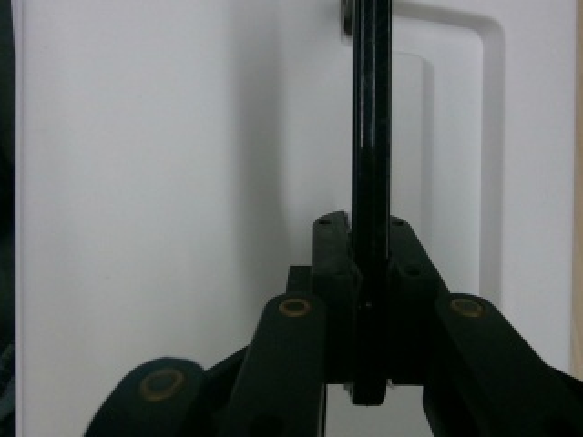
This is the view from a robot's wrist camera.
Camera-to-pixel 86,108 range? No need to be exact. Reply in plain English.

172 mm from the camera.

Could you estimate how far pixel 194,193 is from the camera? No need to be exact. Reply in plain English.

Roughly 180 mm.

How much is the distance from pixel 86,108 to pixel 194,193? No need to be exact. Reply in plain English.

56 mm or so.

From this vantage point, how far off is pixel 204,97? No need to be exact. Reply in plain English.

The depth is 179 mm.

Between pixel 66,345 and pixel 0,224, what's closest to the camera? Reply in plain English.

Pixel 66,345 sits closer.

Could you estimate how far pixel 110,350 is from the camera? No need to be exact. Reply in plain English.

It's about 178 mm away.

